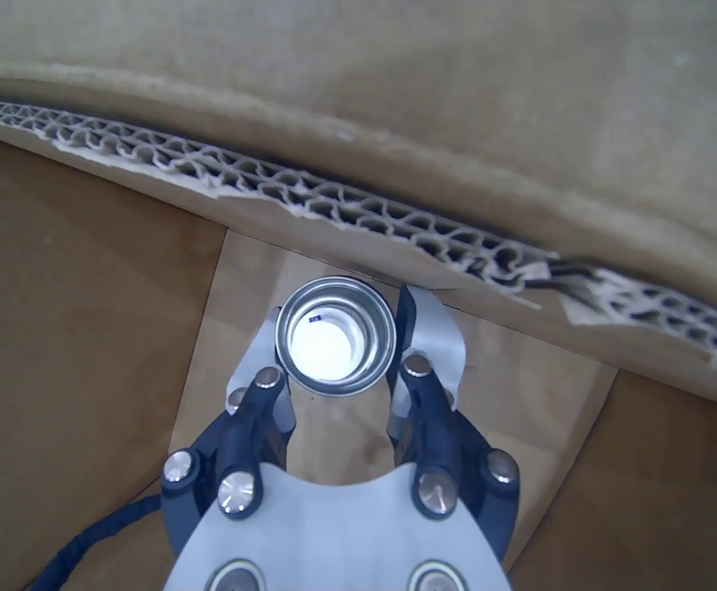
(1) Determine whether the spot at pixel (89, 295) is located at a distance greater than 30 centimetres from the camera.
Solution: Nope
(2) Guess how far the spot at pixel (92, 186) is from the lens. Answer in cm.
Solution: About 10.7 centimetres
(3) How long would a straight line from the spot at pixel (60, 521) to the spot at pixel (190, 413) be (cm)?
Solution: About 9.1 centimetres
(4) depth check: the spot at pixel (527, 546) vs the spot at pixel (60, 521), which is farther
Solution: The spot at pixel (527, 546)
(5) Find the distance between the spot at pixel (190, 413) and the camera. Answer in cm.
Solution: About 21.5 centimetres
(6) distance camera the spot at pixel (168, 431)
Answer in cm.
Solution: About 21.4 centimetres
